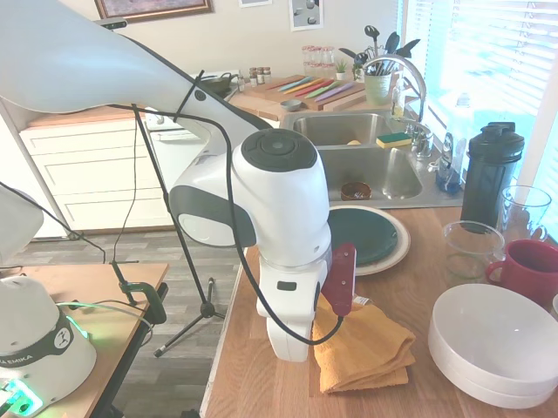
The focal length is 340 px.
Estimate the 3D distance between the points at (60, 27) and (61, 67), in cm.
3.6
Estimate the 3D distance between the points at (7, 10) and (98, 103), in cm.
10.7
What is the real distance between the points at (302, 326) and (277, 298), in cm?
4.3
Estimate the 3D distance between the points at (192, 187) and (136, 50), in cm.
16.9
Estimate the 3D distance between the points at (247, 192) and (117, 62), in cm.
19.5
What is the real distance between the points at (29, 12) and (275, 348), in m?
0.411
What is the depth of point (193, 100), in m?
0.412
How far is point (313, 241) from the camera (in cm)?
36.6
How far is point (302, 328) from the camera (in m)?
0.379
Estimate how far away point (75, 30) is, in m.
0.322
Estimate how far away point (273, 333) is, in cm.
38.9
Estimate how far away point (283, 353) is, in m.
0.405
